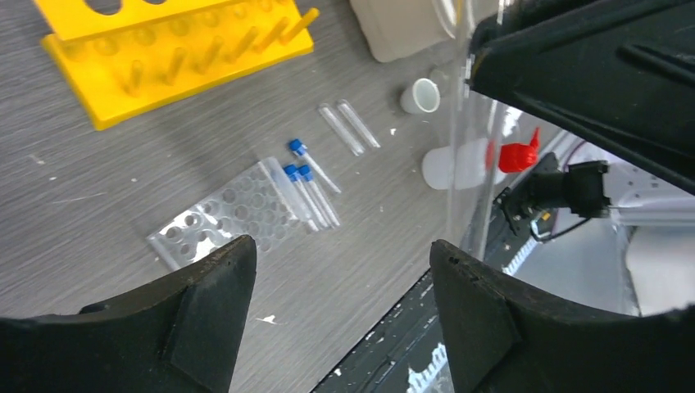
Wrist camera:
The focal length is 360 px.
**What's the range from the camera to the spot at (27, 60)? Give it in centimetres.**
Approximately 27.4cm

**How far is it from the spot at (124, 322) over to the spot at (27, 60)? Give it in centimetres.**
Approximately 32.7cm

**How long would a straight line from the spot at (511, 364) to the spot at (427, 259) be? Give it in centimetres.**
Approximately 43.5cm

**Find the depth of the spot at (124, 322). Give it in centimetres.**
Approximately 6.1cm

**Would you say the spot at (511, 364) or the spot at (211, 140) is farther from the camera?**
The spot at (211, 140)

